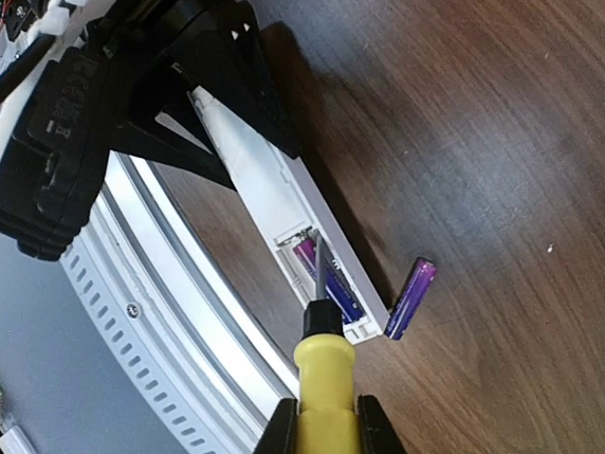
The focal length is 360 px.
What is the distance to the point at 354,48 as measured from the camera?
16.7 centimetres

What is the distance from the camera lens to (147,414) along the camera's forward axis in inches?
9.44

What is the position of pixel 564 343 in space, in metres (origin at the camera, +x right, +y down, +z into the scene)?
(0.141, 0.064, 0.151)

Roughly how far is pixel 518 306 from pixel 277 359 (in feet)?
0.450

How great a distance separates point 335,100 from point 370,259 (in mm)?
83

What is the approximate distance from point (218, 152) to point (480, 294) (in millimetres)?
147

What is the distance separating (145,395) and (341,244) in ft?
0.651

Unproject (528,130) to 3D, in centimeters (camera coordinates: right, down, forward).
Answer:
(11.0, -4.7, 14.7)

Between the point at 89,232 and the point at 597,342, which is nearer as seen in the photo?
the point at 597,342

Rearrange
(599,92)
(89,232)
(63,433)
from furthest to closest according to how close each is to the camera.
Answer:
(63,433) > (89,232) > (599,92)

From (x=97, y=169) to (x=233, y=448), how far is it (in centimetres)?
22.6

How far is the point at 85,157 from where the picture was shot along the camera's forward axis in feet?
0.215

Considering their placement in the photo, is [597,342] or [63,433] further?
[63,433]

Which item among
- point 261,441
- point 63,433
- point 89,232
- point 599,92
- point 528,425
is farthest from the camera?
point 63,433

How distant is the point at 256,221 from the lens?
0.165m

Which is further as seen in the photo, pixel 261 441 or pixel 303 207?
pixel 303 207

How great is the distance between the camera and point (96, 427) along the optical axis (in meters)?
0.267

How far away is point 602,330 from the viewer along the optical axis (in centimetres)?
14.3

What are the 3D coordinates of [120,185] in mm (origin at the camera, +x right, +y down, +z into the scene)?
(-123, -27, 221)

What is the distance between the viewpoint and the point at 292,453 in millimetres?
65

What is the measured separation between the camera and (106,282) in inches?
9.14

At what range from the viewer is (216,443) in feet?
0.731

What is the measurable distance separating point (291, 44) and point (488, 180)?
0.124m
